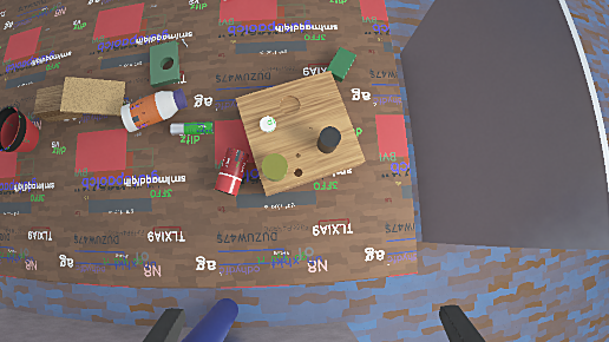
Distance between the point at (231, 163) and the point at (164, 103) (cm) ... 13.6
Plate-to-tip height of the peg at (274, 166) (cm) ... 2.4
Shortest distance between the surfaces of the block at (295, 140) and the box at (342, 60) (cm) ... 0.6
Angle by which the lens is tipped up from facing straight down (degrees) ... 10
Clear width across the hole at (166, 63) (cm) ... 2.3
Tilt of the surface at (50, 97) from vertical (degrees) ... 90
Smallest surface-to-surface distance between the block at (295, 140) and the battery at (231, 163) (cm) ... 0.5
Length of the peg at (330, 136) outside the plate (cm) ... 4.0
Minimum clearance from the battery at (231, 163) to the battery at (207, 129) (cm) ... 3.6
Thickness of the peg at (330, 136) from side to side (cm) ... 2.8
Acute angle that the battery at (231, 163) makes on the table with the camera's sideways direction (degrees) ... 74
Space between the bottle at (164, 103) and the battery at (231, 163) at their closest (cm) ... 9.3
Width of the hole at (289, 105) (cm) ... 2.9
